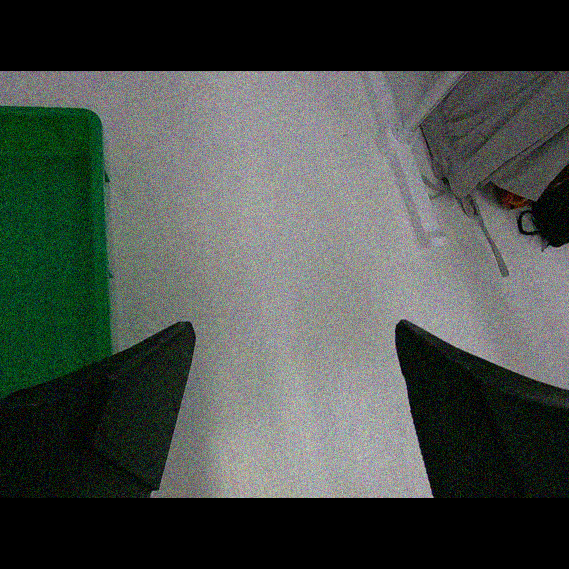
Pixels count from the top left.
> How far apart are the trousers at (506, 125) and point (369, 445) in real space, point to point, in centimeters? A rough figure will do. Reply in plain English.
I'd say 44 cm.
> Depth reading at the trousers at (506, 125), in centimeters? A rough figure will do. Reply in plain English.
Roughly 45 cm.
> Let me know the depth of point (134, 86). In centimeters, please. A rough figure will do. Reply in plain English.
48 cm, roughly.
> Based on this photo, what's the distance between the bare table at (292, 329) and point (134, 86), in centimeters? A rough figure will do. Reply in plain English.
40 cm
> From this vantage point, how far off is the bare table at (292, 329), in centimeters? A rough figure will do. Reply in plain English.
Somewhere near 43 cm.
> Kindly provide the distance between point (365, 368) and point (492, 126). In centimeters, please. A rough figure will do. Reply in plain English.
I get 37 cm.
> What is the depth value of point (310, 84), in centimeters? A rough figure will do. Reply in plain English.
Around 55 cm.
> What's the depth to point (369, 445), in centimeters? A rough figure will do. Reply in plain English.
41 cm, roughly.
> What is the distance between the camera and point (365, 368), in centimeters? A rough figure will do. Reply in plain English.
43 cm from the camera.
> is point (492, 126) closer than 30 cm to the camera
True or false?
False
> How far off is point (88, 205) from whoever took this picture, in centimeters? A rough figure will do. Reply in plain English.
Close to 41 cm.
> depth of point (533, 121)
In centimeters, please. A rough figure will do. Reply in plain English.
The depth is 41 cm.
